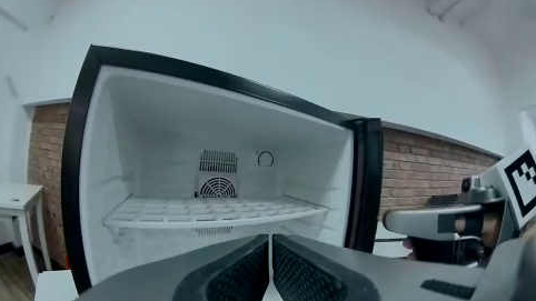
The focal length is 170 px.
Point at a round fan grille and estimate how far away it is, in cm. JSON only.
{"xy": [217, 187], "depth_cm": 36.3}
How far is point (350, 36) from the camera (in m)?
0.83
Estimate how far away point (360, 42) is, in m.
0.84
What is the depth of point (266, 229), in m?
0.43
